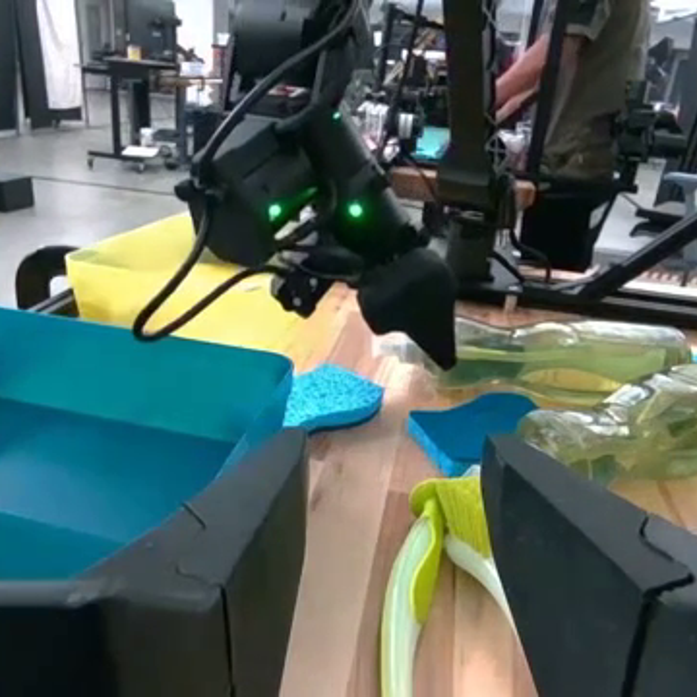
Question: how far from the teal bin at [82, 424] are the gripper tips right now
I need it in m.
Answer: The teal bin at [82, 424] is 0.369 m away.

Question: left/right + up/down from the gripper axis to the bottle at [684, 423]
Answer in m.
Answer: Go 0.208 m to the right and 0.127 m down.

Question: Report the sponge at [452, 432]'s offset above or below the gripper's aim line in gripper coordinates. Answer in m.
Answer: The TCP, moving up or down in the gripper's frame to center on the sponge at [452, 432], needs to go 0.144 m down.

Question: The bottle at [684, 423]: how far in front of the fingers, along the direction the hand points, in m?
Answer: Something like 0.275 m.

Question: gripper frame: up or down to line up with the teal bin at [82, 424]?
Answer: It's down in the gripper's frame.

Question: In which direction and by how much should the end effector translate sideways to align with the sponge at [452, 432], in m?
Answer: From here, 0.059 m to the right.

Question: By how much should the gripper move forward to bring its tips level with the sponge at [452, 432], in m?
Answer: 0.294 m more.

